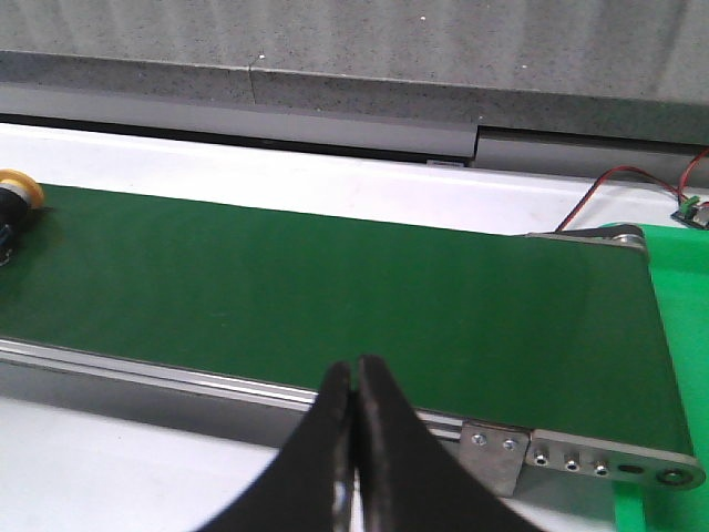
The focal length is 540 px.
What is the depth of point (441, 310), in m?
0.34
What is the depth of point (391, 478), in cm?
7.1
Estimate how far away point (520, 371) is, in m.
0.30
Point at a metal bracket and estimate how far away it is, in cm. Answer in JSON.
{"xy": [493, 449], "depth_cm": 28.9}
